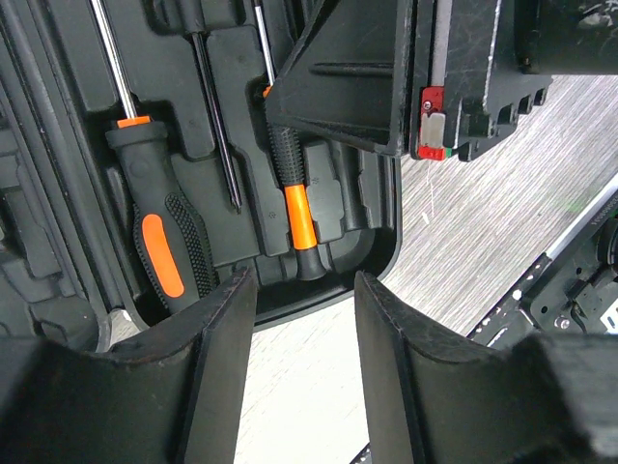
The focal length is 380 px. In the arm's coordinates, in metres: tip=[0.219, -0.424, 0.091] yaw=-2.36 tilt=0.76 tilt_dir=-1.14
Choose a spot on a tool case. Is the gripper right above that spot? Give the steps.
Tool case: at (71, 265)
Where the gripper would land: (277, 251)
Gap right in the image ~ -0.091 m
Gap up in the image ~ 0.002 m
Image right, in the arm's axes = (cos(yaw), sin(yaw)) = (cos(-2.36), sin(-2.36)) = (-0.710, -0.704)
Image up, in the arm's axes = (-sin(yaw), cos(yaw)) = (0.704, -0.710)
Move = gap right * image right + gap up * image up = -0.091 * (-0.710, -0.704) + 0.002 * (0.704, -0.710) = (0.066, 0.063) m
Goal = tip + move = (0.219, -0.424) + (0.066, 0.063) = (0.285, -0.361) m
Distance to move = sqrt(0.066**2 + 0.063**2) = 0.091 m
Lined up (within 0.02 m)? 0.091 >= 0.02, so no
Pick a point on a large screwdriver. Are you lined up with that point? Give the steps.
Large screwdriver: at (170, 236)
Where the gripper would land: (277, 251)
Gap right in the image ~ -0.051 m
Gap up in the image ~ 0.013 m
Image right, in the arm's axes = (cos(yaw), sin(yaw)) = (cos(-2.36), sin(-2.36)) = (-0.710, -0.704)
Image up, in the arm's axes = (-sin(yaw), cos(yaw)) = (0.704, -0.710)
Move = gap right * image right + gap up * image up = -0.051 * (-0.710, -0.704) + 0.013 * (0.704, -0.710) = (0.045, 0.027) m
Goal = tip + move = (0.219, -0.424) + (0.045, 0.027) = (0.264, -0.397) m
Distance to move = sqrt(0.045**2 + 0.027**2) = 0.052 m
Lined up (within 0.02 m)? 0.052 >= 0.02, so no
